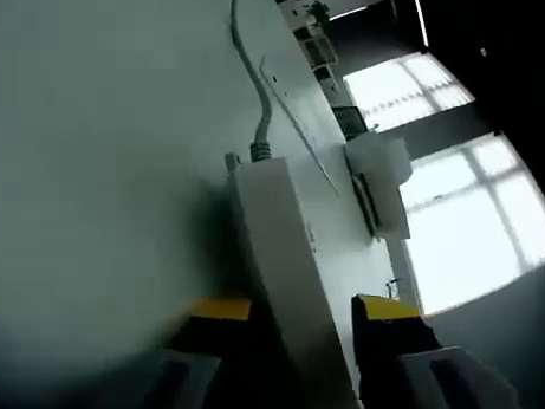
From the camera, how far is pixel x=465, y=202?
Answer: Estimated at 2097 millimetres.
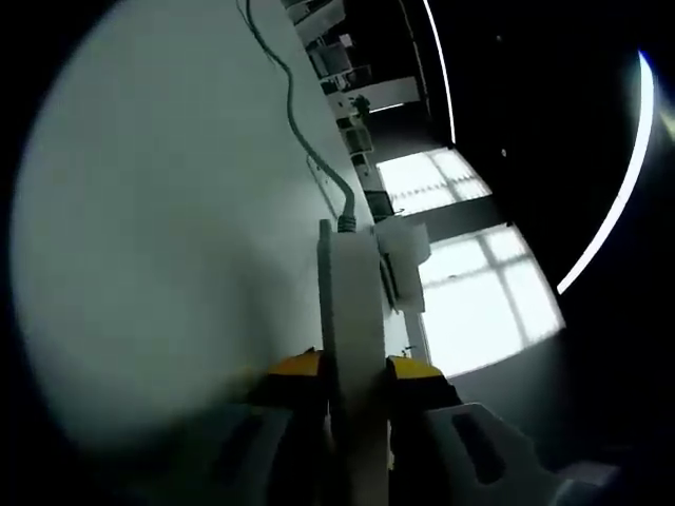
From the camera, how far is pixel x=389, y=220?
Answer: Estimated at 939 millimetres.
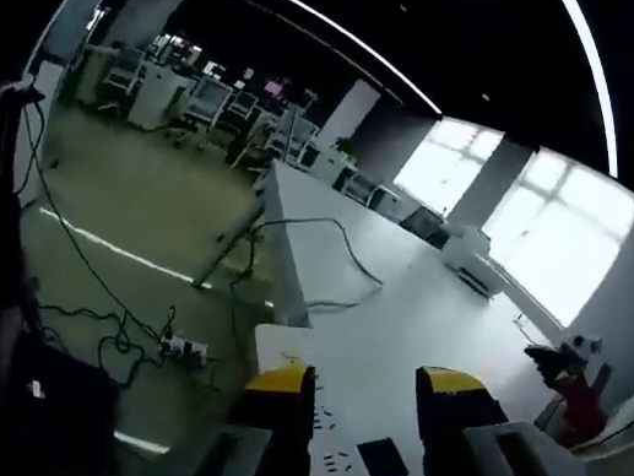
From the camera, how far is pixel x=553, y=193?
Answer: Estimated at 2124 millimetres.
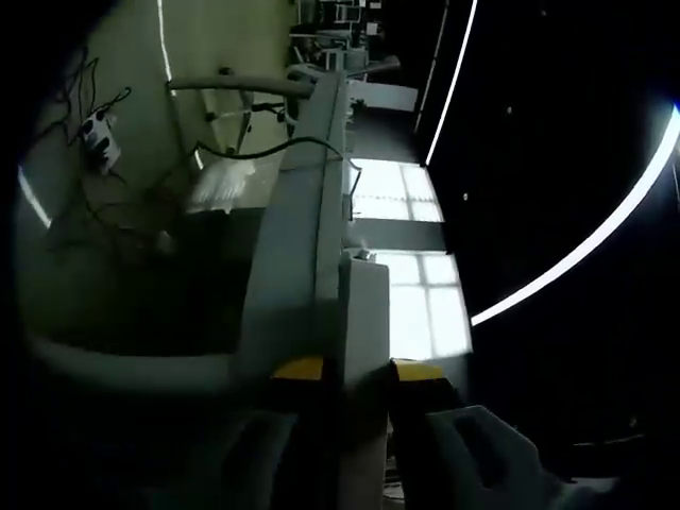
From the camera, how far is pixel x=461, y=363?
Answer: Estimated at 2583 millimetres.
